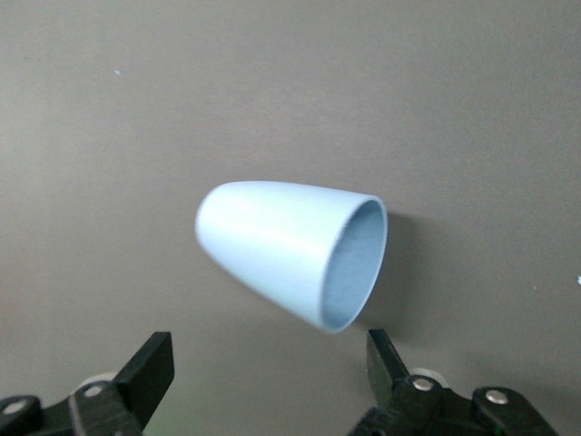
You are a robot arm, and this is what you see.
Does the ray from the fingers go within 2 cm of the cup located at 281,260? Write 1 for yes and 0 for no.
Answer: 0
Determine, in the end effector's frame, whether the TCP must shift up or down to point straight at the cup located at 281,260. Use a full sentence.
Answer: In the end effector's frame, pointing straight at the cup located at 281,260 requires the gripper to move up.
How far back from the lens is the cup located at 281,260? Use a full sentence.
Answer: The distance between the lens and the cup located at 281,260 is 17.6 cm.
